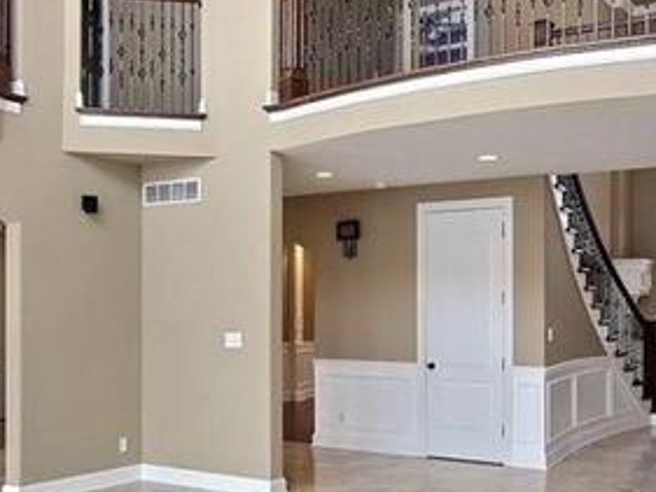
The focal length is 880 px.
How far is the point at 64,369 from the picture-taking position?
682cm

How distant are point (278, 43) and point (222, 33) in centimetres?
52

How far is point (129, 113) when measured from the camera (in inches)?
274

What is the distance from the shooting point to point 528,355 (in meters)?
7.96

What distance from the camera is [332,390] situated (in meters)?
9.04

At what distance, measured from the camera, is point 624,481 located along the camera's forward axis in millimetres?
7344

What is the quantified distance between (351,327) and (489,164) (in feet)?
8.34

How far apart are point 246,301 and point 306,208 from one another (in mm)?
2696

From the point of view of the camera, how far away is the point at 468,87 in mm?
5518

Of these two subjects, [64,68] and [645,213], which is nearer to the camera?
[64,68]

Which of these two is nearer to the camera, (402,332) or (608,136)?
(608,136)

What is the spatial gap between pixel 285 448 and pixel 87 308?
2.93 meters

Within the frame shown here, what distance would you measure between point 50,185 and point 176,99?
169 cm

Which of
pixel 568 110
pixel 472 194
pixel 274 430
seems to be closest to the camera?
pixel 568 110

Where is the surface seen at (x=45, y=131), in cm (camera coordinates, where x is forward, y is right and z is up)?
(679, -217, 87)

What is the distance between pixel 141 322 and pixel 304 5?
291cm

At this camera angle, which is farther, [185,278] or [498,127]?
[185,278]

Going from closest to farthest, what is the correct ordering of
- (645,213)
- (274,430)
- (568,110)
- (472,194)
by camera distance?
(568,110), (274,430), (472,194), (645,213)

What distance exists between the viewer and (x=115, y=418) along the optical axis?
717 cm

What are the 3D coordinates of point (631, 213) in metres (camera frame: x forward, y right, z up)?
(14.33, 4.89, 0.51)

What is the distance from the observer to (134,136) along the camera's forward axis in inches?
273

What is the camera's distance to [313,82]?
7.18 metres

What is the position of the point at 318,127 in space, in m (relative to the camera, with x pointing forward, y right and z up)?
(6.40, -0.07, 0.85)
